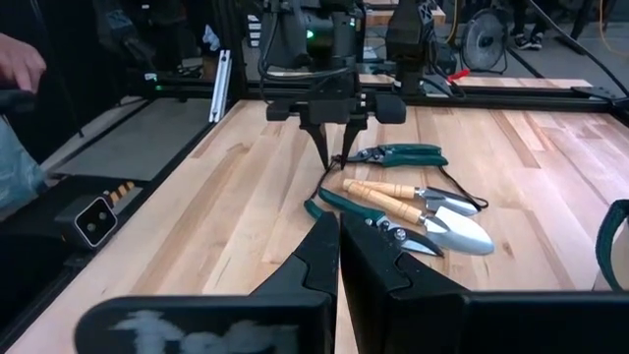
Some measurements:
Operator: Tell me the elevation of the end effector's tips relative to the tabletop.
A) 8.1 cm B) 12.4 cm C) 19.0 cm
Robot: C
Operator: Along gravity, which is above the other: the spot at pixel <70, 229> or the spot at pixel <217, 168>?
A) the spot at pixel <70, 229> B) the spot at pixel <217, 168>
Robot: A
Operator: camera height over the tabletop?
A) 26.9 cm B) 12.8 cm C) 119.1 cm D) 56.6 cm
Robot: A
